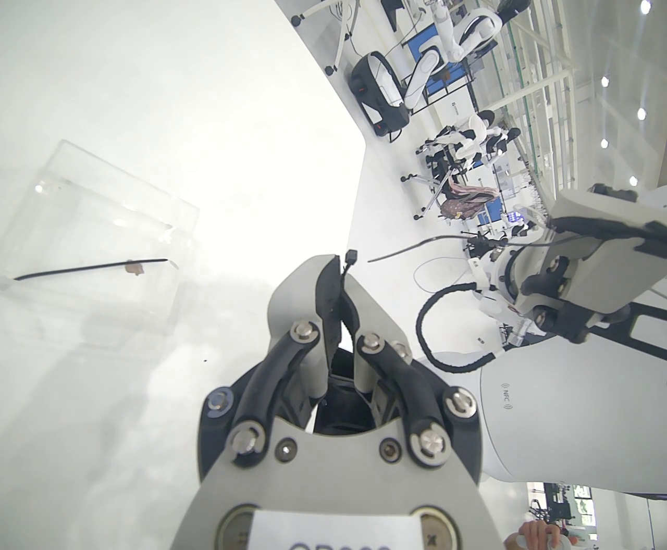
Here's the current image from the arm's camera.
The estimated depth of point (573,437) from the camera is 0.306 metres.
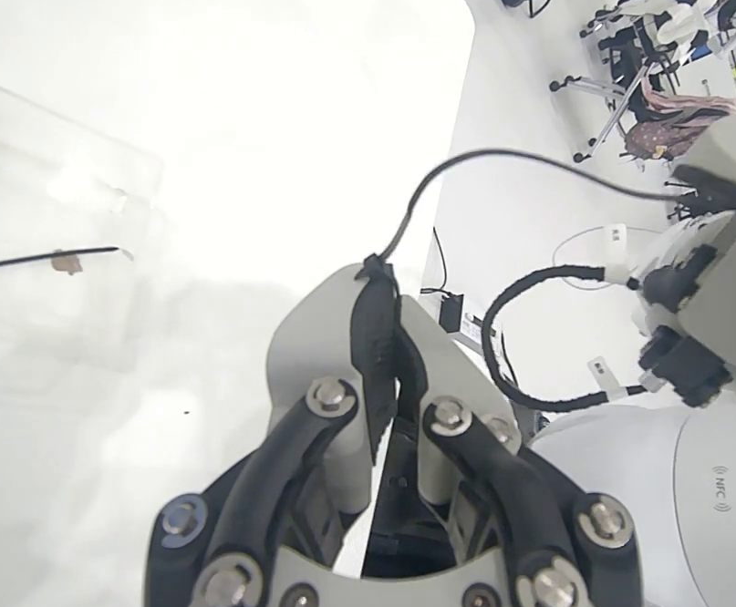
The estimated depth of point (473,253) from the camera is 1.812 metres.
